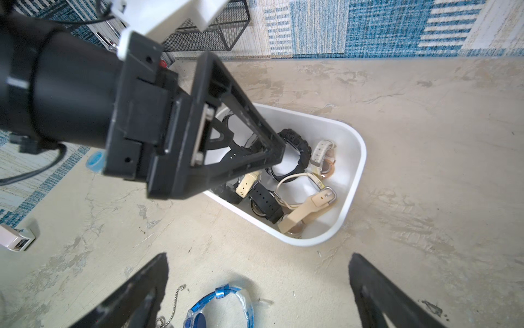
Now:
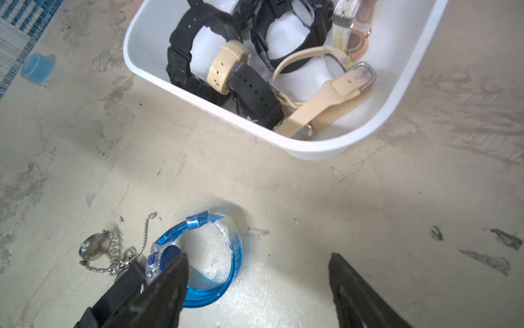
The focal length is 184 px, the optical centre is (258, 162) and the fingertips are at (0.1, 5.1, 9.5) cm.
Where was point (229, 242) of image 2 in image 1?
[246, 310]
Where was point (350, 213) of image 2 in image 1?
[331, 287]
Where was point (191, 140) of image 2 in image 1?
[216, 225]
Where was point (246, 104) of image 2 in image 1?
[260, 208]
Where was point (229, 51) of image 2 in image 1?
[251, 176]
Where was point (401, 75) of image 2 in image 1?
[347, 195]
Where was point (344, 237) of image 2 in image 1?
[329, 307]
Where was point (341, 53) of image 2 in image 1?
[316, 179]
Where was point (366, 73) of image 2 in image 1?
[331, 193]
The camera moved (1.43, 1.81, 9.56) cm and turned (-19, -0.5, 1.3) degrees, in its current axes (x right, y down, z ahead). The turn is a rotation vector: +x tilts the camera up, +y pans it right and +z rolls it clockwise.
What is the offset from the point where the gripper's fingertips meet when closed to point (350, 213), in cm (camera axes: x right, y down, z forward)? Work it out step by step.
In image 1: (331, 287)
Lens distortion: small
Corrected for the turn = (331, 287) rotated by (19, 0.5, -1.3) degrees = (324, 211)
Disparity in x = 324 - 350 = -26 px
Pixels from centre = 324 - 258 = 66 px
Depth = (focal length * move right - pixels from centre * move ahead) / disparity = (184 * 1.43 - 66 * 9.56) / (-26) = (263.12 - 630.96) / (-26) = -367.84 / (-26) = 14.1 cm
Right of the camera ≈ 7.1 cm
Down from the camera ≈ 3.6 cm
From the fingertips = (right, down, depth) - fingertips = (7.1, 3.6, 14.1) - (0.1, 5.1, 9.5) = (7.0, -1.5, 4.6) cm
If I closed now, would that point be between the fingertips? no
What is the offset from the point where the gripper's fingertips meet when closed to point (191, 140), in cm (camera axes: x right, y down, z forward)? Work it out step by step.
In image 1: (216, 225)
Lens distortion: small
Corrected for the turn = (216, 225) rotated by (19, 0.5, -1.3) degrees = (221, 162)
Disparity in x = 221 - 191 = 30 px
Pixels from centre = 221 - 258 = -37 px
Depth = (focal length * move right - pixels from centre * move ahead) / disparity = (184 * 1.43 - (-37) * 9.56) / 30 = (263.12 - (-353.72)) / 30 = 616.84 / 30 = 20.6 cm
Right of the camera ≈ -7.6 cm
Down from the camera ≈ -2.3 cm
From the fingertips = (right, down, depth) - fingertips = (-7.6, -2.3, 20.6) - (0.1, 5.1, 9.5) = (-7.7, -7.4, 11.1) cm
If I closed now, would that point be between the fingertips? no
